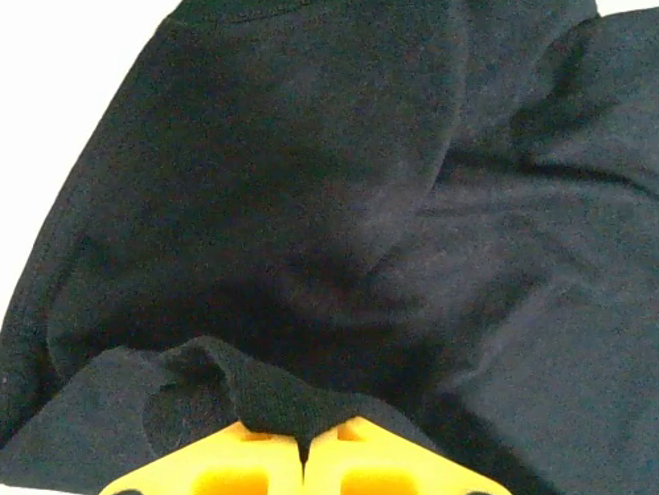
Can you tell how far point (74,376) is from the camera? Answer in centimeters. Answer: 17.2 cm or so.
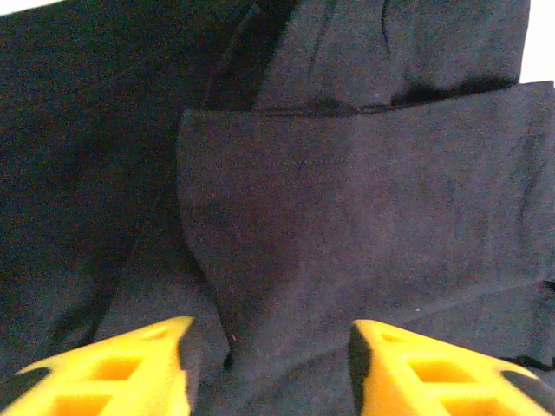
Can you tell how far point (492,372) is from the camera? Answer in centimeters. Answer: 6.3 cm or so.
